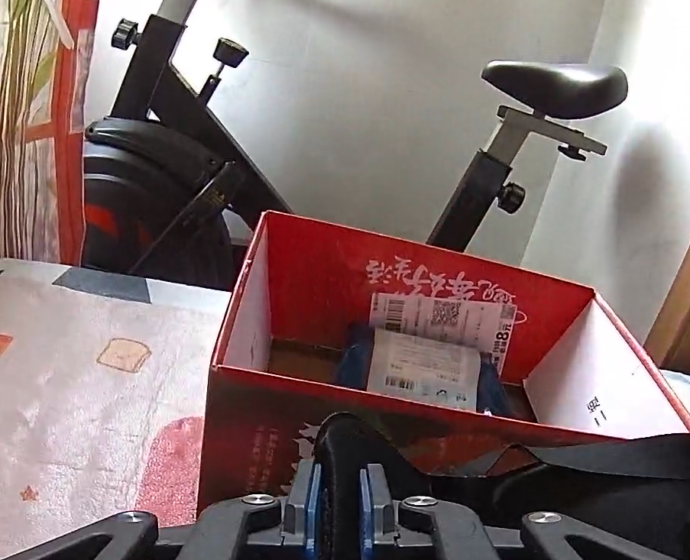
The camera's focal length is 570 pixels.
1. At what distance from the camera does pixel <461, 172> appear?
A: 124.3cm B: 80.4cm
A: 124.3cm
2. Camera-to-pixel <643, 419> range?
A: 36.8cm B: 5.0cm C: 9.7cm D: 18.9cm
A: 36.8cm
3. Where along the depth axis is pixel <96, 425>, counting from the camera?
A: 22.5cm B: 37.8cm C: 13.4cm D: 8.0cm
B: 37.8cm
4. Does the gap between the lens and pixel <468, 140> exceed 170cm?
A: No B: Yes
A: No
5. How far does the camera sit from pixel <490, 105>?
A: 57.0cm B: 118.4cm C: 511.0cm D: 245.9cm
B: 118.4cm
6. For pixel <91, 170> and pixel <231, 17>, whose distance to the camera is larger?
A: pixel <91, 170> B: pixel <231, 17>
B: pixel <231, 17>
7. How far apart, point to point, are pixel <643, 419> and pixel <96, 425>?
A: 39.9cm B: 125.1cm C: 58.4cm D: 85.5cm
A: 39.9cm
